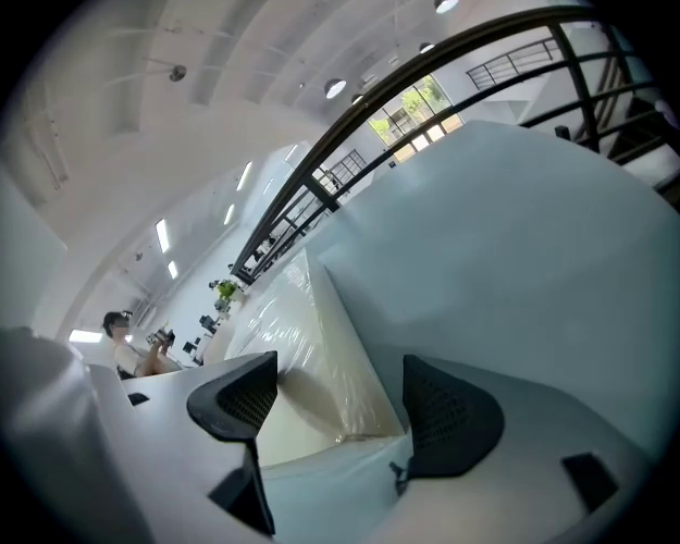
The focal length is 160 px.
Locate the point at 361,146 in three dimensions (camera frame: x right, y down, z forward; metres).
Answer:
(0.843, -4.841, 5.410)

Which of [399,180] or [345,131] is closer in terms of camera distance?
[399,180]

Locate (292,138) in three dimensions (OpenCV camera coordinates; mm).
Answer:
(-1091, -3067, 3092)

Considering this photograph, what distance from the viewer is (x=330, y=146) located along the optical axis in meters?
0.552

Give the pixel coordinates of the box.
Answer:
[314, 332]

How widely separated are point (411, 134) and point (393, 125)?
669.1cm

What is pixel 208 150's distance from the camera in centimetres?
158.3

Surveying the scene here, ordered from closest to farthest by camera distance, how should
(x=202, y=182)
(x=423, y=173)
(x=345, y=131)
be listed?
(x=423, y=173), (x=345, y=131), (x=202, y=182)

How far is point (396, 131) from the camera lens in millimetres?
4852

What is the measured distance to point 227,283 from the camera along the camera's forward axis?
1029mm

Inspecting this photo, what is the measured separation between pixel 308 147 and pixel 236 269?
3.988m

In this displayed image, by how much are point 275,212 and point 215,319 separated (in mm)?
5205

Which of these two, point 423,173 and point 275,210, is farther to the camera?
point 275,210

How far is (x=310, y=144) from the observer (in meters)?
3.659

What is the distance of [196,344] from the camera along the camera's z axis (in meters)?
3.656

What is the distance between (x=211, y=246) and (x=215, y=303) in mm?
2001

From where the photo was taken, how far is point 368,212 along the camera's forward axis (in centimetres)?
38.1

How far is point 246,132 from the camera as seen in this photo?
2.128 metres
